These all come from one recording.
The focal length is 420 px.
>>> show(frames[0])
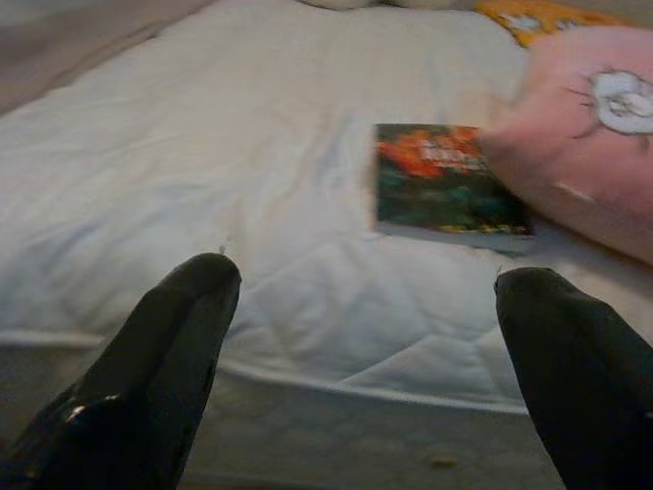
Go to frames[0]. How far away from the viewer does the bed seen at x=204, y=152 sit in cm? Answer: 44.3 centimetres
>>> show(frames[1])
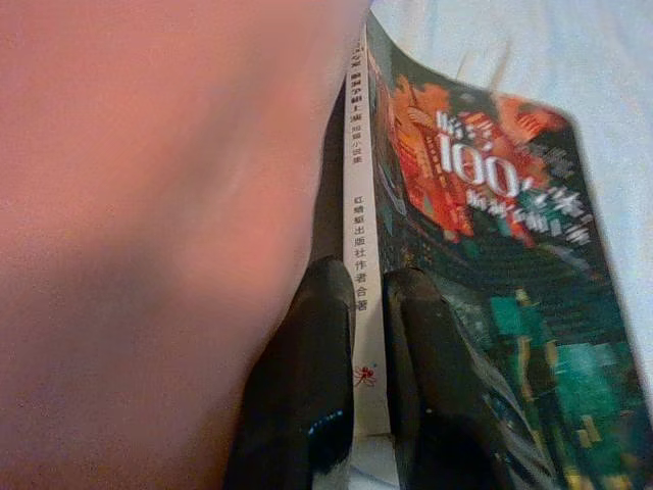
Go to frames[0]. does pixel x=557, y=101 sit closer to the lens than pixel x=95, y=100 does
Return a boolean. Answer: true
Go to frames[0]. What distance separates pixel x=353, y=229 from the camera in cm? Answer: 37.6 centimetres
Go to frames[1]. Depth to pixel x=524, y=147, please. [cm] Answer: 20.3 centimetres
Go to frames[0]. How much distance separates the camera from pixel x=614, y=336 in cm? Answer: 6.7 centimetres
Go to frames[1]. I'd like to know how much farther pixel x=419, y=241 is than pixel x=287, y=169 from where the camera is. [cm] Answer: 5.5 centimetres
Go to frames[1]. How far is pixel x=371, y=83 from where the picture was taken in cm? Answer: 14.2 centimetres
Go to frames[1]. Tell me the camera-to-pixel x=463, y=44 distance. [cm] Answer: 23.4 centimetres
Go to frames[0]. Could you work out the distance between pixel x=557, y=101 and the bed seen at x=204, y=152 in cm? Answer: 33.8 centimetres
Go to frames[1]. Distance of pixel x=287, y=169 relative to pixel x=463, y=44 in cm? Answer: 18.9 centimetres
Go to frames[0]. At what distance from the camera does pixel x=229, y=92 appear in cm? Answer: 58.0 centimetres
